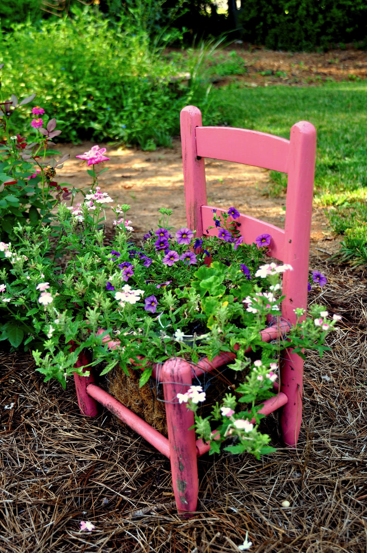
Prompt: Give your best guess for how wide the chair back post near <298, 217> is.
Response: About 41 millimetres.

Prompt: Give your best guess for how wide the pink chair planter is.
Response: About 345 millimetres.

Prompt: How long is the pink chair planter in reality?
Response: About 652 millimetres.

Prompt: What's the camera depth reading for the horizontal chair back slat near <243, 146>?
Response: About 1189 millimetres.

Prompt: What is the direct line distance between the pink chair planter near <293, 289> and the chair back post near <298, 217>?
Response: About 128 millimetres.

